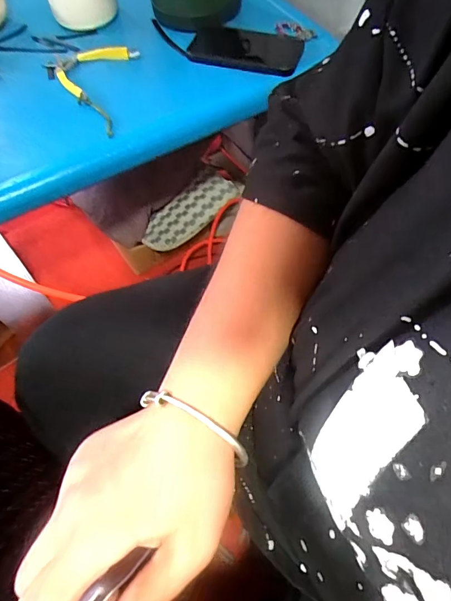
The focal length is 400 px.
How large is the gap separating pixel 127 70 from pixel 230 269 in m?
0.515

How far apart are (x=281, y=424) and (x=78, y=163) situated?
413 mm

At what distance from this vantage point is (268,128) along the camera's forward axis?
0.267 meters

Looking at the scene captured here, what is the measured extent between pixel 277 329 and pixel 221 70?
20.50 inches

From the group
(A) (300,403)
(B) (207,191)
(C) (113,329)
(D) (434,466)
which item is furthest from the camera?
(B) (207,191)

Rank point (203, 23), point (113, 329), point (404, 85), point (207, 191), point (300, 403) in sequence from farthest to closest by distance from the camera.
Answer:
point (207, 191)
point (203, 23)
point (113, 329)
point (300, 403)
point (404, 85)

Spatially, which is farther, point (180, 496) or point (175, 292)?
point (175, 292)

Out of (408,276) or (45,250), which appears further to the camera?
(45,250)

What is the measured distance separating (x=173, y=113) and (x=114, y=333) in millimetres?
363

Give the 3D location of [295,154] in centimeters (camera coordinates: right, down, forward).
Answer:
(4.5, -9.2, 25.3)

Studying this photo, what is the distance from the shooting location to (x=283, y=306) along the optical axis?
9.44 inches

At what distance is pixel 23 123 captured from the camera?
0.554m

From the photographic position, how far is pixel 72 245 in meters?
1.135

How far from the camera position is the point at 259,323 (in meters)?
0.230

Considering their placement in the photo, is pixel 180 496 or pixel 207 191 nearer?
pixel 180 496

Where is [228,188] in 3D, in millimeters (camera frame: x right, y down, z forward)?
(6, -272, 969)

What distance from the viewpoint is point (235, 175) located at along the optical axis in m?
1.278

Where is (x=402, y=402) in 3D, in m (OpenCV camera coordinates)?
(0.069, 0.040, 0.157)

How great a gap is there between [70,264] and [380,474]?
110.4 cm

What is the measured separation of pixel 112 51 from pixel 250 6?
0.901 feet

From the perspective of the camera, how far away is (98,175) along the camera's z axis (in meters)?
0.528

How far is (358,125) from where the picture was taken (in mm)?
200

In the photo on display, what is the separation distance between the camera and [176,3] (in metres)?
0.621
